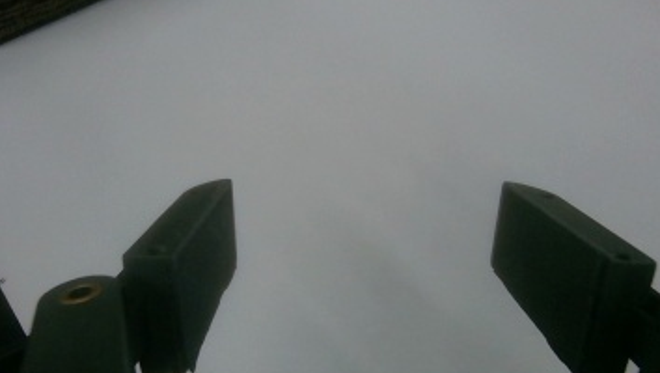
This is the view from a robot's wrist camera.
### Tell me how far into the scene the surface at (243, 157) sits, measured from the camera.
Somewhere near 24.8 centimetres.

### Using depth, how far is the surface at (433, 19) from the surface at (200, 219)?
About 29.5 centimetres, straight-line.

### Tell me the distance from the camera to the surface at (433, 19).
The camera is 31.7 centimetres from the surface at (433, 19).

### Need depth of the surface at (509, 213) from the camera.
Roughly 9.2 centimetres.

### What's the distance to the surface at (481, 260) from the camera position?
Depth: 20.5 centimetres.

